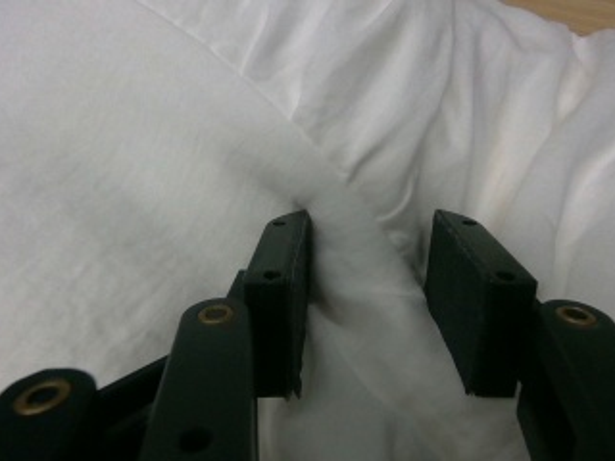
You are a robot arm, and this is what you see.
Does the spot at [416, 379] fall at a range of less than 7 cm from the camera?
No.
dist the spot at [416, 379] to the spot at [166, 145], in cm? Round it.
Approximately 12 cm.
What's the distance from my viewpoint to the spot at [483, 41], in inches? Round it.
Approximately 6 in.
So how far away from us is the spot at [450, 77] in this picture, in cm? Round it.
Approximately 15 cm.
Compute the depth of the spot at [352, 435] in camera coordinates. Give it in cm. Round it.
Approximately 9 cm.
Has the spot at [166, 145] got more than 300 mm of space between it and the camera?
No.
